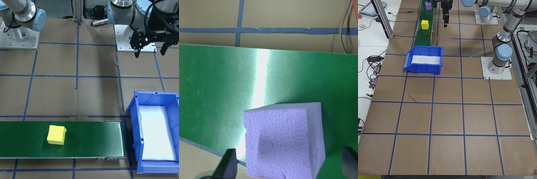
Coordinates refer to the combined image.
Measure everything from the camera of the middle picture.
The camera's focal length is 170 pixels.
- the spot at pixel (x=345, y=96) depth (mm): 168
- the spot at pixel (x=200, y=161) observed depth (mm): 377
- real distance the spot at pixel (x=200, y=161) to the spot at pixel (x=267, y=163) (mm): 286
